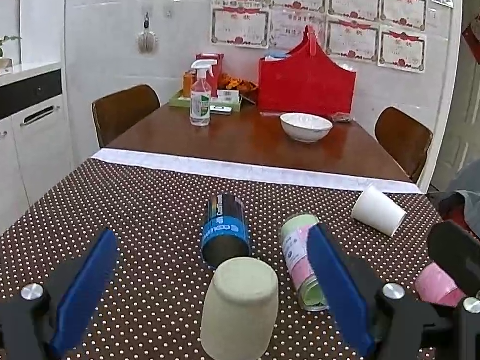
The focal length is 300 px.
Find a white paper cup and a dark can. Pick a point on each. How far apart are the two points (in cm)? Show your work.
White paper cup: at (378, 210), depth ≈ 46.9 cm
Dark can: at (225, 230), depth ≈ 39.3 cm
Gap in the image plane ≈ 27.6 cm
Depth gap = 46.9 - 39.3 = 7.6 cm
Distance = sqrt(gap in the image plane^2 + depth gap^2) = sqrt(27.6^2 + 7.6^2) = 28.6 cm
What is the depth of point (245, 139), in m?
0.907
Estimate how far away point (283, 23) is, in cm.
131.7
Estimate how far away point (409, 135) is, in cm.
98.0
